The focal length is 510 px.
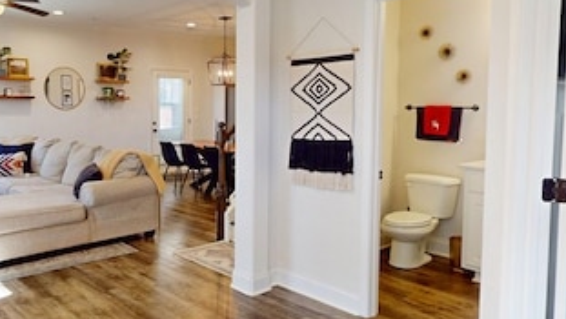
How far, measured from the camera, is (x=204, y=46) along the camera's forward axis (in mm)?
9534

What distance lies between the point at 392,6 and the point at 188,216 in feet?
10.8

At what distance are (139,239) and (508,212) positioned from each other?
3.79 metres

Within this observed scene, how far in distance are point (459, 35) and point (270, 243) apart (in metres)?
2.31

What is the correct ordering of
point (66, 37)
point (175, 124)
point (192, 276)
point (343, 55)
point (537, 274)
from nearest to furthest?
point (537, 274) → point (343, 55) → point (192, 276) → point (66, 37) → point (175, 124)

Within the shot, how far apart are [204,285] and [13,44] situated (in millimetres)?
5284

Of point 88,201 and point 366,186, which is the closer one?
point 366,186

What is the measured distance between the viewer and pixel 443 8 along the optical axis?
4.50 m

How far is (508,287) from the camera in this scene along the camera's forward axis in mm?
2029

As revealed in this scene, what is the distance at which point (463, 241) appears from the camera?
4303mm

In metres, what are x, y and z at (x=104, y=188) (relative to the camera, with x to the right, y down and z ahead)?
(-1.68, 0.27, 4.62)

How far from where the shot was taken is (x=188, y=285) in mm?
3852

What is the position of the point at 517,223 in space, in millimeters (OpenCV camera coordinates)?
(814, 222, 1994)

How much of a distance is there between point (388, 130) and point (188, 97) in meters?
5.40

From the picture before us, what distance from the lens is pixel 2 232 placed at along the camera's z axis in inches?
156

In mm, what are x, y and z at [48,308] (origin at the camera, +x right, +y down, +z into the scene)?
(-1573, 997, 3264)

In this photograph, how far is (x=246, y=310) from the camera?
3.45m

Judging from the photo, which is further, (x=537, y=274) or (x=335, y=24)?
(x=335, y=24)

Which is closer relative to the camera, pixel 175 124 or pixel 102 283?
pixel 102 283

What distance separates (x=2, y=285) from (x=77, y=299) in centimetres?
69

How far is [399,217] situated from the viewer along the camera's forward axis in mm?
4324

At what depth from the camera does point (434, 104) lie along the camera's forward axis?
464 cm

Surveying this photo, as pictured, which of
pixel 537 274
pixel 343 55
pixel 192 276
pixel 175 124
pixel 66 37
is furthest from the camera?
pixel 175 124
